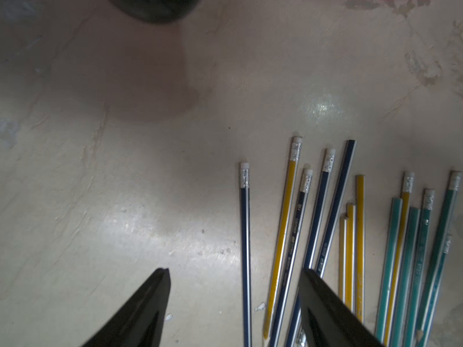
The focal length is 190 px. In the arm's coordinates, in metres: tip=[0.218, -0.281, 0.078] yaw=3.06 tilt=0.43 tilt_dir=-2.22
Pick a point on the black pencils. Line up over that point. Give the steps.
Black pencils: at (245, 240)
Going straight down, the gripper lands at: (219, 229)
Gap right in the image ~ 0.021 m
Gap up in the image ~ -0.010 m
Image right, in the arm's axes = (cos(yaw), sin(yaw)) = (cos(3.06), sin(3.06)) = (-0.997, 0.082)
Image up, in the arm's axes = (-sin(yaw), cos(yaw)) = (-0.082, -0.997)
Move = gap right * image right + gap up * image up = 0.021 * (-0.997, 0.082) + (-0.010) * (-0.082, -0.997) = (-0.020, 0.012) m
Target = tip + move = (0.218, -0.281) + (-0.020, 0.012) = (0.198, -0.269) m
Length of the move = sqrt((-0.020)**2 + 0.012**2) = 0.023 m
Lined up already (within 0.02 m)? 0.023 >= 0.02, so no
